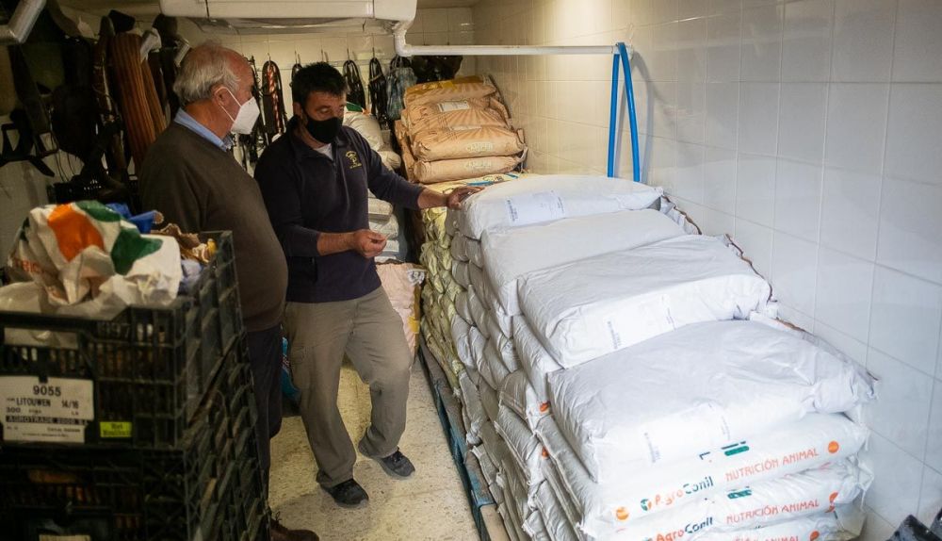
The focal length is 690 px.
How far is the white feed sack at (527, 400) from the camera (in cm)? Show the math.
Edges: (505, 377), (547, 414)
Real size ≈ 17.6 cm
Apparent size = √((547 - 505)² + (414 - 377)²) = 56 px
Distance = focal length · real size / apparent size = 690 · 17.6 / 56 = 216.9 cm
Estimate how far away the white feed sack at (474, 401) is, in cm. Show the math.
Edges: (465, 370), (478, 438)
Real size ≈ 28.7 cm
Apparent size = √((478 - 465)² + (438 - 370)²) = 69 px
Distance = focal length · real size / apparent size = 690 · 28.7 / 69 = 287.0 cm
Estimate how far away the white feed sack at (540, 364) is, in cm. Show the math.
Edges: (516, 315), (543, 403)
Real size ≈ 27.7 cm
Apparent size = √((543 - 516)² + (403 - 315)²) = 92 px
Distance = focal length · real size / apparent size = 690 · 27.7 / 92 = 207.8 cm
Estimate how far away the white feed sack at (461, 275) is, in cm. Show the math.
Edges: (459, 261), (462, 287)
Real size ≈ 12.1 cm
Apparent size = √((462 - 459)² + (287 - 261)²) = 26 px
Distance = focal length · real size / apparent size = 690 · 12.1 / 26 = 321.1 cm
